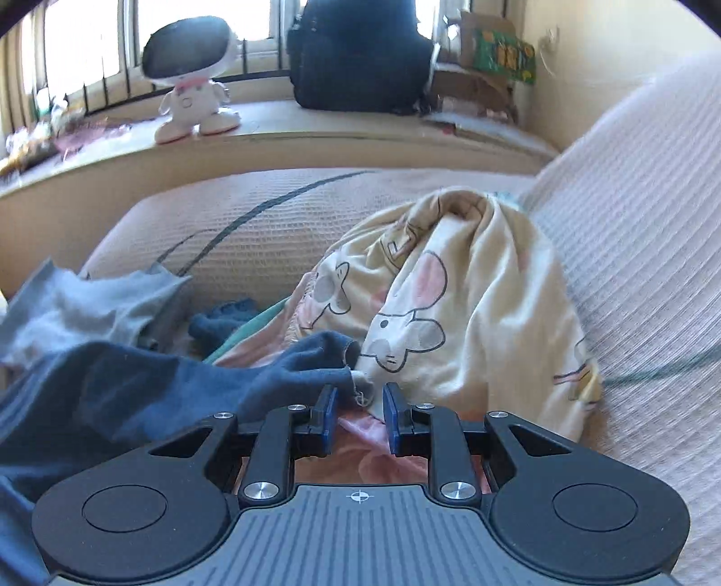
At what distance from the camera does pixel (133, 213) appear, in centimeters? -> Maybe 47.8 cm.
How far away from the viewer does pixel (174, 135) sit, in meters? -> Roughly 0.564 m.
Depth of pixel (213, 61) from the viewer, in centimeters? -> 47.1 cm, roughly.
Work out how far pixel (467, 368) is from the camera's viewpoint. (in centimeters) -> The camera is 15.2 cm from pixel (467, 368).
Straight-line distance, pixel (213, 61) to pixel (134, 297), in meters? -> Around 0.507 m.
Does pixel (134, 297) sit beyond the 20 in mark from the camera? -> No.
